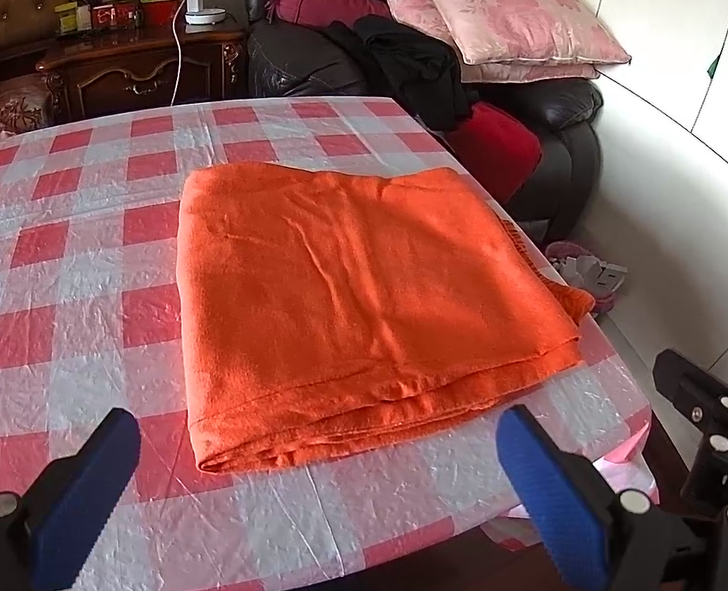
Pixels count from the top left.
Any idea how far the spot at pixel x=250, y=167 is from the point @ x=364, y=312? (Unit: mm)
approximately 165 mm
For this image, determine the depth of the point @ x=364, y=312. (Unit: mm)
approximately 295 mm
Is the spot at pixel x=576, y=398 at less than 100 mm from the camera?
no
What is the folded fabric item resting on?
It is resting on a table covered with a checked tablecloth.
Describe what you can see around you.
A folded orange cloth item lies on a table with a checked cover, between two blue-padded gripper fingers. Behind the table are a dark sofa with pink cushions and dark clothing on it, and a carved wooden cabinet with small containers on top. A white wall is on the right.
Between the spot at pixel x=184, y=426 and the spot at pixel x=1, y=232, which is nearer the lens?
the spot at pixel x=184, y=426
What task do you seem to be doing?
Folding a piece of fabric
